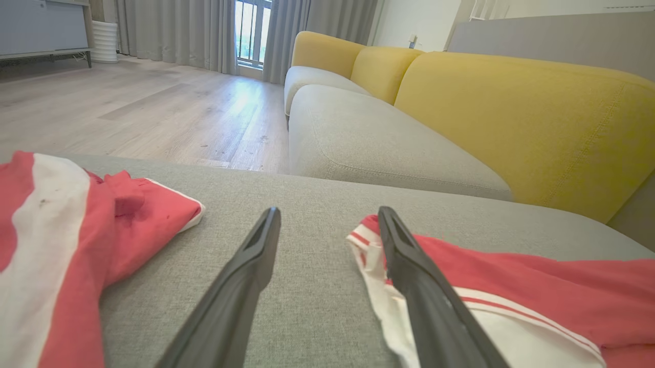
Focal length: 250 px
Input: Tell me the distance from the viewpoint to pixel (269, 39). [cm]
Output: Roughly 304.5 cm.
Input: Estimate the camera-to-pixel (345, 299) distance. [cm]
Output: It's about 18.0 cm away.
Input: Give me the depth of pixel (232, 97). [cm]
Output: The depth is 218.0 cm.
